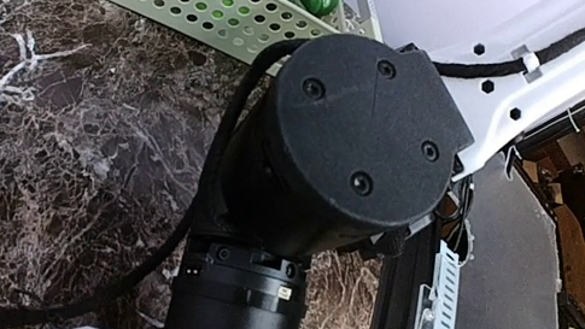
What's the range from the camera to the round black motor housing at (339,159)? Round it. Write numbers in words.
Ten centimetres
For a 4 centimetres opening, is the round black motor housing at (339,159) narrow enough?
No
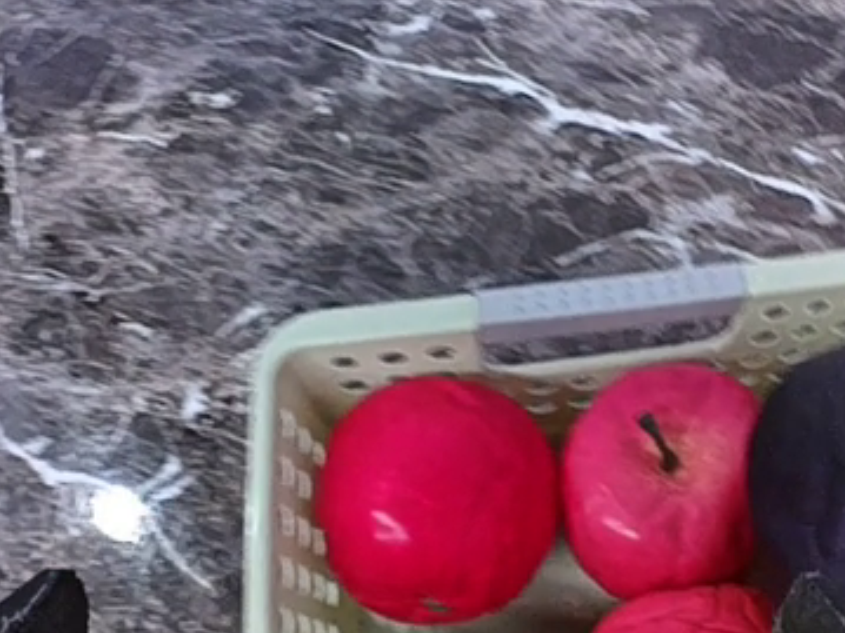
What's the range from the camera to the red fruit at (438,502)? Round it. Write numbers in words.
Twenty-one centimetres
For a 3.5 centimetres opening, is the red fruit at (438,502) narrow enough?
No
